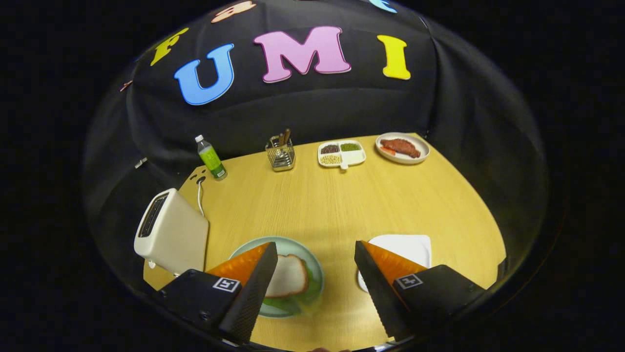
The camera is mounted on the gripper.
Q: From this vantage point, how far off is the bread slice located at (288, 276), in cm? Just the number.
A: 22.5
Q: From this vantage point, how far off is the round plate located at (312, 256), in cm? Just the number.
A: 26.1
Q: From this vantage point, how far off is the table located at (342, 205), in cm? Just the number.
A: 37.6
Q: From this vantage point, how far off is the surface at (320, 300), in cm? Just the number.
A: 20.6
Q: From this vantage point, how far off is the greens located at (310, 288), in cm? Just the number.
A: 21.3
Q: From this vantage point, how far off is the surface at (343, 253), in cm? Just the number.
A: 27.8
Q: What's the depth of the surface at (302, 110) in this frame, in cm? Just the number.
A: 60.1
